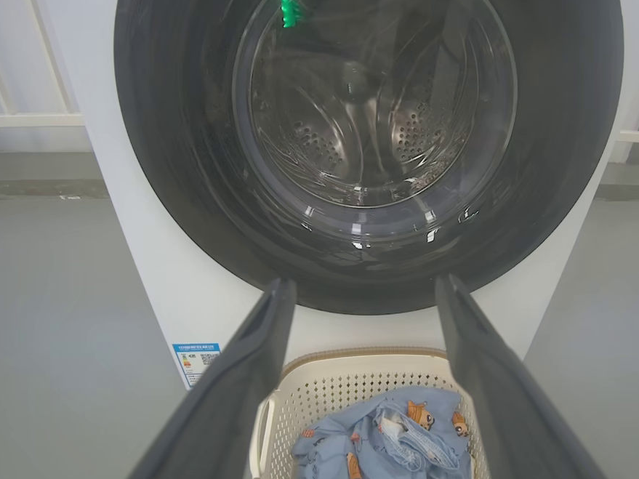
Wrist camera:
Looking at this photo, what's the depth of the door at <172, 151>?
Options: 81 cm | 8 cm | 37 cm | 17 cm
37 cm
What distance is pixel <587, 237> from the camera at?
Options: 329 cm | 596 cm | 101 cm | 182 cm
101 cm
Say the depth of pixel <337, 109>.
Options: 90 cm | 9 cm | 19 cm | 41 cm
41 cm
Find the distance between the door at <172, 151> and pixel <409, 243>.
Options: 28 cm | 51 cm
28 cm
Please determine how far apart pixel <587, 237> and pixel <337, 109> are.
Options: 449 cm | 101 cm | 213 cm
101 cm
